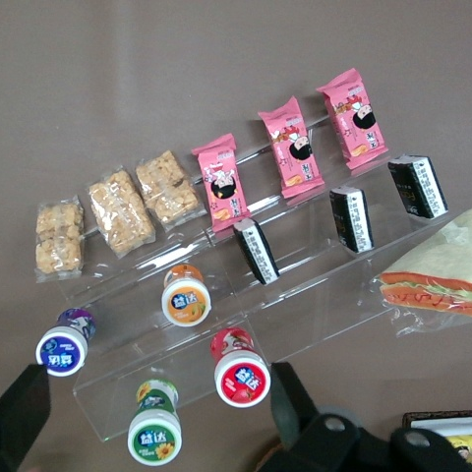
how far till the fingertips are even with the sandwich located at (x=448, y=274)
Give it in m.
approximately 0.217 m
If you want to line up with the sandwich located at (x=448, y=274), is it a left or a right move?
right
